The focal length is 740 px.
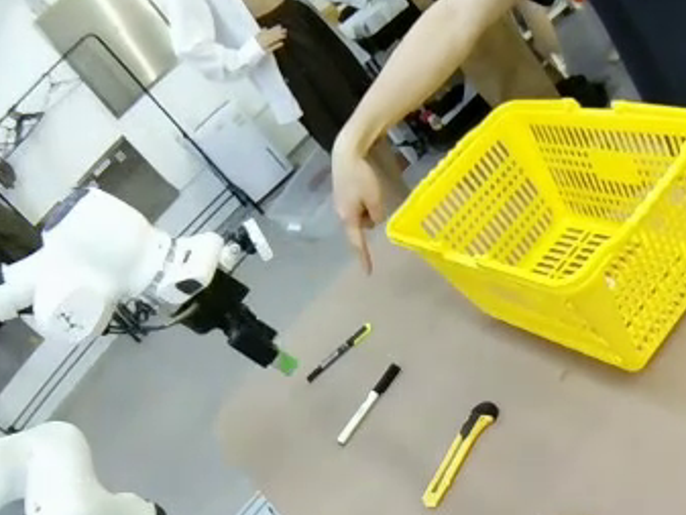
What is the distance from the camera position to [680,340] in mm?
736

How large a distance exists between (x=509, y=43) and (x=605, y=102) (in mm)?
861

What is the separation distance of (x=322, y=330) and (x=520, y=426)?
0.49 m

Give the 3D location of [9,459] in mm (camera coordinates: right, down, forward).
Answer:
(-473, 262, 934)

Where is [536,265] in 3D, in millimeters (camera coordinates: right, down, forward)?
(261, 9, 980)

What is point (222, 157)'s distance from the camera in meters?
4.39

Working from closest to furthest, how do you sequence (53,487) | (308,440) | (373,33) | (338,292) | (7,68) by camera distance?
1. (53,487)
2. (308,440)
3. (338,292)
4. (373,33)
5. (7,68)

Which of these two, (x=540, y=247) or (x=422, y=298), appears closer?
(x=540, y=247)

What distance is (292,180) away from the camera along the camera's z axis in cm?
437.9

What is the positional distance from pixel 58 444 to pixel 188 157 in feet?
12.45

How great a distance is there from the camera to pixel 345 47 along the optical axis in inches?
101.34

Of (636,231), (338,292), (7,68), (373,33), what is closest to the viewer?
(636,231)

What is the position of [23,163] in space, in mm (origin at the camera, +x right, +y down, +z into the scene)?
(-1930, -599, 4174)

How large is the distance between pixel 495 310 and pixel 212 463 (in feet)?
7.18

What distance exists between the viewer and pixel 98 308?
2.652 ft

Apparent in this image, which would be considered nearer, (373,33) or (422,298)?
(422,298)

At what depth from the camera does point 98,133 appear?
4.35m

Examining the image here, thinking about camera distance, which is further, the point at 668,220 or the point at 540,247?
the point at 540,247

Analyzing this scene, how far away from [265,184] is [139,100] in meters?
0.95

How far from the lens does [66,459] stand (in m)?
0.96

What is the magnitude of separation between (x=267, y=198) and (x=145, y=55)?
3.893 feet

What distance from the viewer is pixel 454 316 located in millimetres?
1027

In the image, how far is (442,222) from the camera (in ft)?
3.09
